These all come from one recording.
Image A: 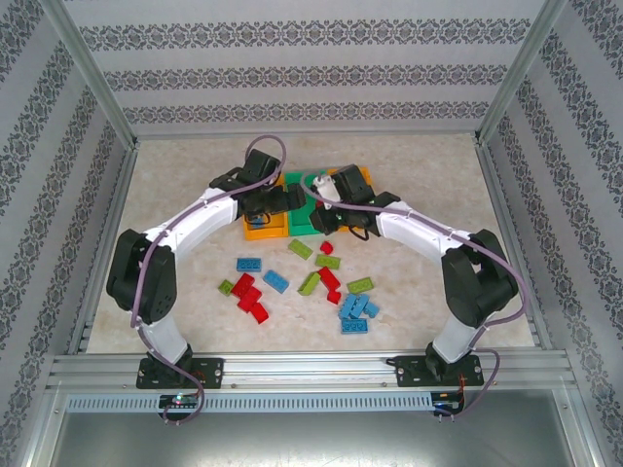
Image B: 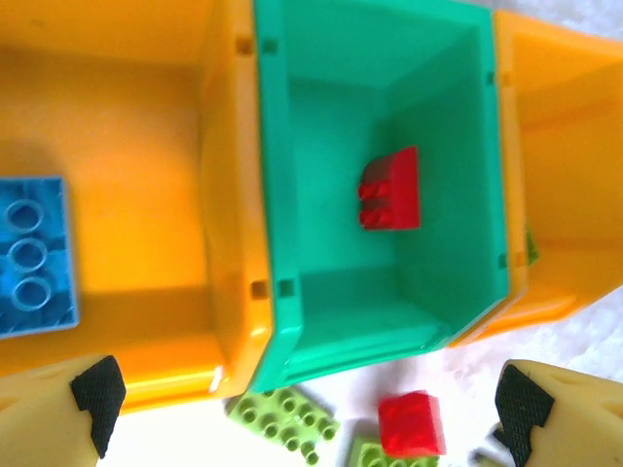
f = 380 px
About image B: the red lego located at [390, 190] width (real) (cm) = 3.6
